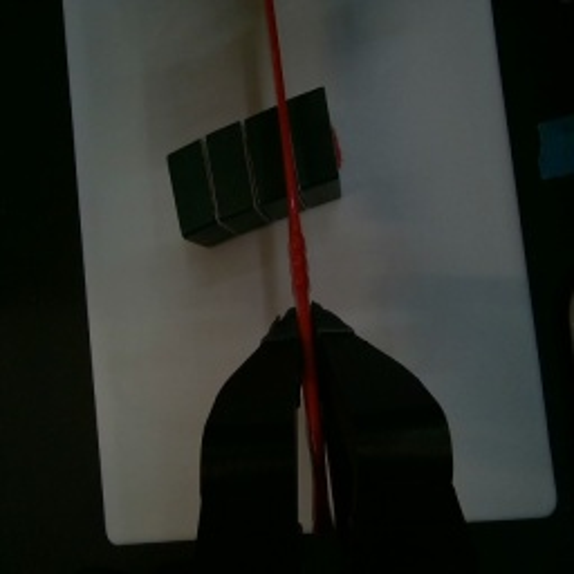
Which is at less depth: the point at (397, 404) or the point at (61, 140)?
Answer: point at (397, 404)
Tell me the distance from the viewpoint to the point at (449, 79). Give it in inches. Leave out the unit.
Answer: 7.8
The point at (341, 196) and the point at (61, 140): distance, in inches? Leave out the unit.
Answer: 7.9
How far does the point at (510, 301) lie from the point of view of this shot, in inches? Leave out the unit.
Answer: 7.5
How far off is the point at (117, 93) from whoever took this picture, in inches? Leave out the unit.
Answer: 9.3
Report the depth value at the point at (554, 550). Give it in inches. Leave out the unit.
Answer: 7.3
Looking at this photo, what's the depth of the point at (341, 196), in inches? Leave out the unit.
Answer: 8.1
